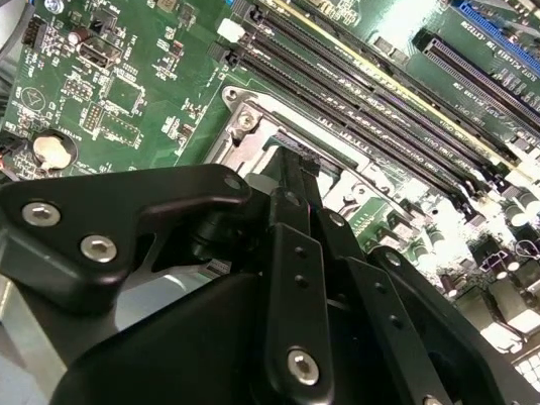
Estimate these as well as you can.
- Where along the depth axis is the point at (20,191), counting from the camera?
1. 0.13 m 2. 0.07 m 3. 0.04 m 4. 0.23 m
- 2
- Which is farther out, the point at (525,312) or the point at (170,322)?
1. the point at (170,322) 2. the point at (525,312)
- 2
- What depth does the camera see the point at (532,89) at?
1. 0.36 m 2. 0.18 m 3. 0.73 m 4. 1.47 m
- 2
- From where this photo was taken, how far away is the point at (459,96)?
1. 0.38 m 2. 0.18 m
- 2
